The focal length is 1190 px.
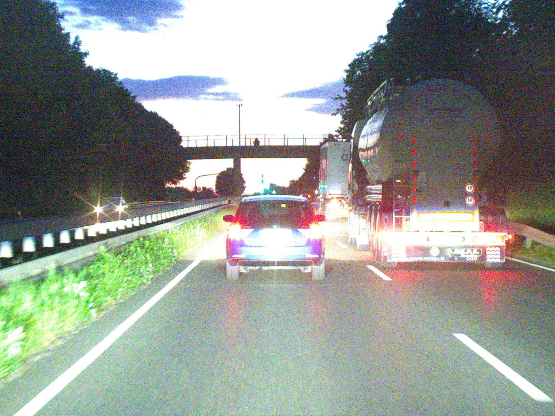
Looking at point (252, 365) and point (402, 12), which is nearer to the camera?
point (252, 365)

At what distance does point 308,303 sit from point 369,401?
7.52 m

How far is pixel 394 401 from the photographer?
8530 mm

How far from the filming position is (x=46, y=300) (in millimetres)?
11786

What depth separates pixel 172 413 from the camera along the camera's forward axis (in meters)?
8.18

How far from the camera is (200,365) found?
33.9 feet

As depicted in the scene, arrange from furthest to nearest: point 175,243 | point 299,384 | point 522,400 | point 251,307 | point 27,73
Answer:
point 27,73, point 175,243, point 251,307, point 299,384, point 522,400

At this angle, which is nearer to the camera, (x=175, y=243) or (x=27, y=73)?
(x=175, y=243)

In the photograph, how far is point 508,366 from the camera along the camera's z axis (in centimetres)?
1039

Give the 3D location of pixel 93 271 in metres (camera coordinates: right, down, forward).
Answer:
(-2.43, 0.84, 15.78)

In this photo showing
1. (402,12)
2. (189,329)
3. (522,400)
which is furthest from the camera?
(402,12)

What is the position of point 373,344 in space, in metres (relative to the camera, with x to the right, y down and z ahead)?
(0.97, 1.38, 12.04)

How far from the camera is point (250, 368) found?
10171 mm

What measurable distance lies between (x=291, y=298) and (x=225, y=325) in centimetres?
345

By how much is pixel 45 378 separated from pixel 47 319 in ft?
5.95

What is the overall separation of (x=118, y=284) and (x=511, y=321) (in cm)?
536

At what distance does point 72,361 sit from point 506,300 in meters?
8.03

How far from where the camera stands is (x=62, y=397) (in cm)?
878

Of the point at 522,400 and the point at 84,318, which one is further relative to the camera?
the point at 84,318

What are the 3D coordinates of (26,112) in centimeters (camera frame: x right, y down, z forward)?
(-1371, -517, 6507)

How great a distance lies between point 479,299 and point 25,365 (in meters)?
8.78

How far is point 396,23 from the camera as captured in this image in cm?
6764

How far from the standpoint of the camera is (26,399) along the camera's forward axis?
8.66 metres
